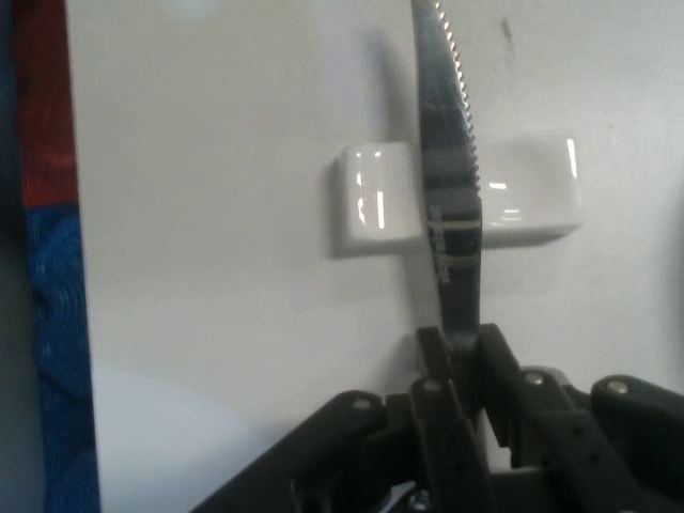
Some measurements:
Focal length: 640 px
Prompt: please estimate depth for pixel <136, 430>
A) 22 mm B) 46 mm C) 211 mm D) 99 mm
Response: C

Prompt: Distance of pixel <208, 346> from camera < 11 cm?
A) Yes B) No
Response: B

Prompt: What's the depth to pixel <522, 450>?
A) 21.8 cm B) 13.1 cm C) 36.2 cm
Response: B

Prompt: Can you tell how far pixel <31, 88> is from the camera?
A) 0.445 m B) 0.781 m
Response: A

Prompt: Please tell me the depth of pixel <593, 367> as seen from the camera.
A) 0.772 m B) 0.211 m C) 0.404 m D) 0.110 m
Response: B

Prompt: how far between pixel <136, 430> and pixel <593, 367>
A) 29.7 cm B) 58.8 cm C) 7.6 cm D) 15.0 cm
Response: D

